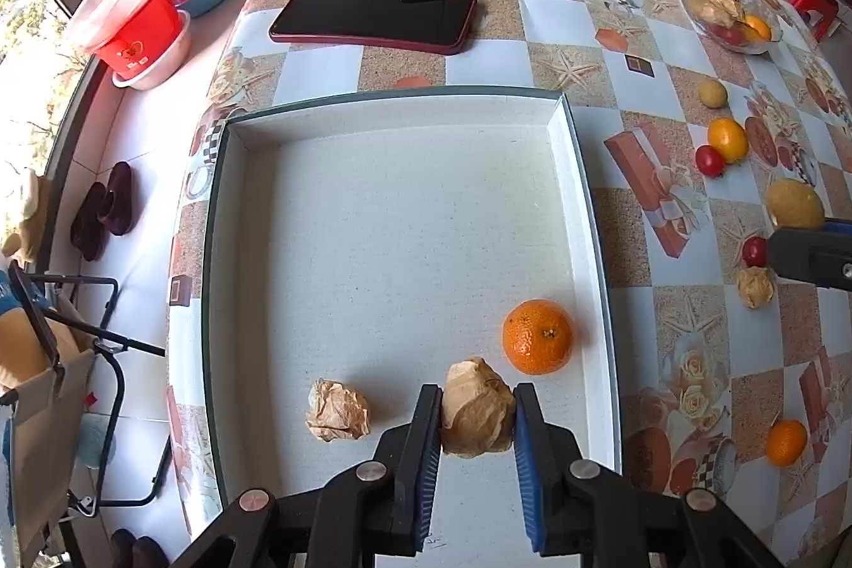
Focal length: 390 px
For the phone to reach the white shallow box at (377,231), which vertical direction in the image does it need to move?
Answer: down
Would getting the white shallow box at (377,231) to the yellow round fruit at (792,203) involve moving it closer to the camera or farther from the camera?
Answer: closer
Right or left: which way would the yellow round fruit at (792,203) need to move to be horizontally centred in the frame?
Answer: left
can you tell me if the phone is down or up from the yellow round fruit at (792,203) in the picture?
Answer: up
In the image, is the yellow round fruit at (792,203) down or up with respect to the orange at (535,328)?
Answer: up
